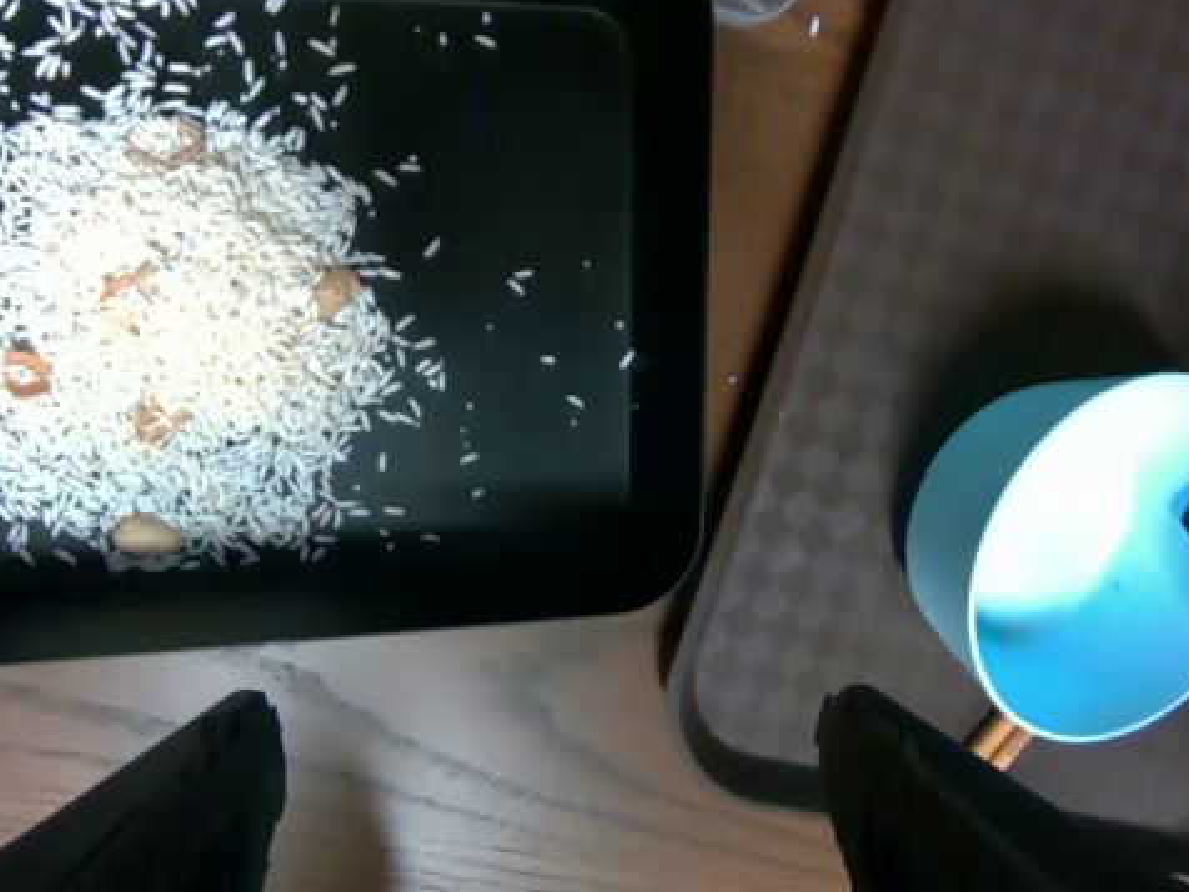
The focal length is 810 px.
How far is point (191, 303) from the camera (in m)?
0.235
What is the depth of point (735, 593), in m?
0.284
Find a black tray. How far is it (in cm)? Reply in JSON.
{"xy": [553, 126], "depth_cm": 24.5}
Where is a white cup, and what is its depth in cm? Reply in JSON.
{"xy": [1080, 605], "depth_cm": 29.1}
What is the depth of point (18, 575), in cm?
23.9
